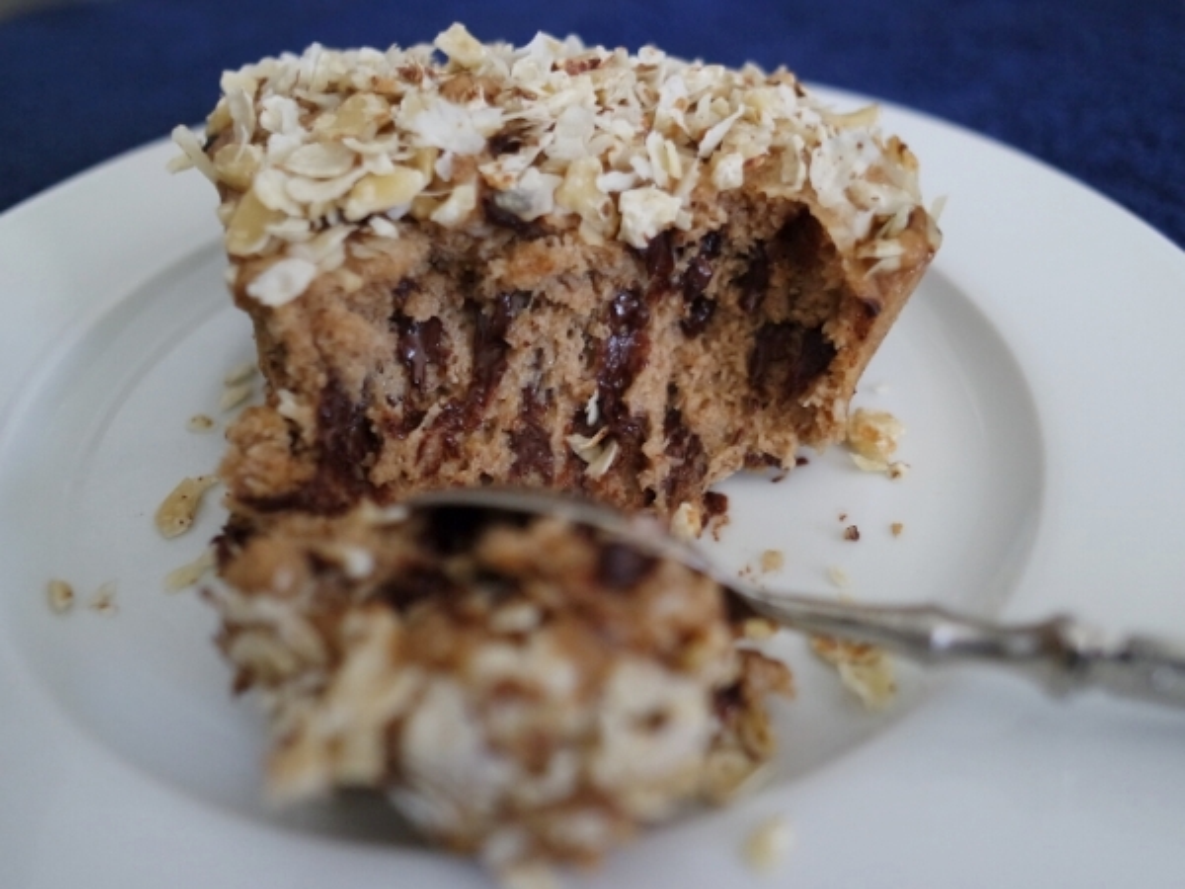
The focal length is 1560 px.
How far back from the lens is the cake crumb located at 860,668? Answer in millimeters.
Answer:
approx. 163 mm
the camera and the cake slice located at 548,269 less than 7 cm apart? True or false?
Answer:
false
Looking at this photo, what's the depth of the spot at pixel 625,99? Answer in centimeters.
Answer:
approx. 18.4 cm
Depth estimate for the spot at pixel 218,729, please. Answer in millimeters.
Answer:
approx. 162 mm
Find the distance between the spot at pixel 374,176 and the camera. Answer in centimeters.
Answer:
approx. 17.0 cm
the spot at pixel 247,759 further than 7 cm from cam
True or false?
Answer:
true
